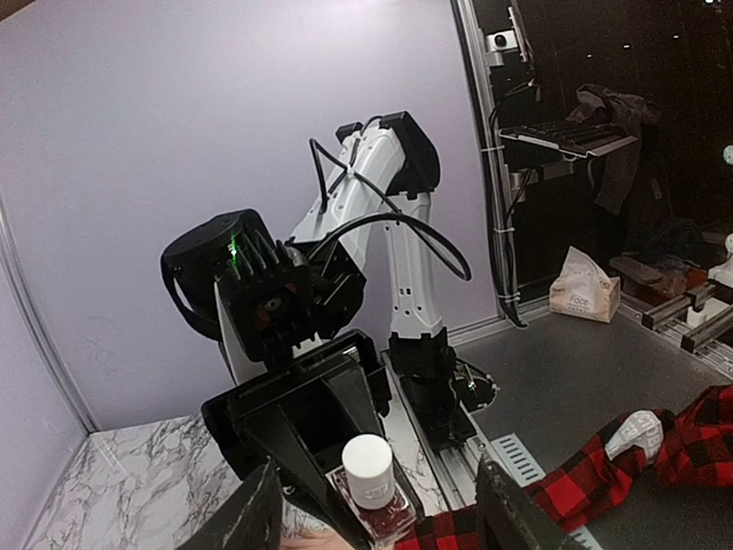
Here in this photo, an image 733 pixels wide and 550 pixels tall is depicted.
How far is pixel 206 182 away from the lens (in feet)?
2.078

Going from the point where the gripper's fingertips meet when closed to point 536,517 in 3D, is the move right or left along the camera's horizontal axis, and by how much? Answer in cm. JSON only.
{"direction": "right", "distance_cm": 3.1}

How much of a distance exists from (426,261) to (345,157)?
0.568 feet

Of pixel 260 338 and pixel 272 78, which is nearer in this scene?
pixel 260 338

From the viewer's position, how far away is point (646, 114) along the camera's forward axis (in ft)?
3.719

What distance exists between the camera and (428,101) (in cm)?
65.9

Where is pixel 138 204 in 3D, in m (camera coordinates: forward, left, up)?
(0.617, 0.437, 0.145)

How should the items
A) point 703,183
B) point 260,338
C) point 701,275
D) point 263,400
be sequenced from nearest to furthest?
point 260,338, point 263,400, point 701,275, point 703,183

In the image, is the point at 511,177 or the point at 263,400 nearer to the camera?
the point at 263,400

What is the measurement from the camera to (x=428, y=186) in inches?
18.46

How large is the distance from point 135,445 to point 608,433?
2.647 ft

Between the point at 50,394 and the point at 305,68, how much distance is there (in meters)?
0.859

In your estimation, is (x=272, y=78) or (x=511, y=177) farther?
(x=511, y=177)

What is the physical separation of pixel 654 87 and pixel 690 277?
1927 mm

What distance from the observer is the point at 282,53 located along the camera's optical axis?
0.587 m

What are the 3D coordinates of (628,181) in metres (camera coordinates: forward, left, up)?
(1.197, -0.949, 0.376)

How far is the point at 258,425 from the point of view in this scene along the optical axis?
165 mm

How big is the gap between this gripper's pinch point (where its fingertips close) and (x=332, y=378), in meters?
0.092

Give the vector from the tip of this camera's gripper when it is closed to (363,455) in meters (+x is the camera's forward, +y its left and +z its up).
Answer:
(0.019, 0.004, 0.000)

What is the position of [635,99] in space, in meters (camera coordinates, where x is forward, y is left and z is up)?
(1.136, -1.003, 0.704)

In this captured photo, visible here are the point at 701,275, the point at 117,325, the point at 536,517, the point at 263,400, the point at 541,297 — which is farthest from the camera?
the point at 701,275

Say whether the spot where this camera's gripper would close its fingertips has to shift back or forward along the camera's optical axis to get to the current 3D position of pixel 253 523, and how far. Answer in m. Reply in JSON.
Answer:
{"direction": "back", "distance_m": 0.022}

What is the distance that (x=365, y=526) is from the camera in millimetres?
127

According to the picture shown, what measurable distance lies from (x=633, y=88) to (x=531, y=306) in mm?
2404

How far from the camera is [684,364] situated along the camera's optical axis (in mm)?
502

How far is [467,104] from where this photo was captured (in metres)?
0.672

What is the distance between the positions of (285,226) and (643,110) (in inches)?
54.55
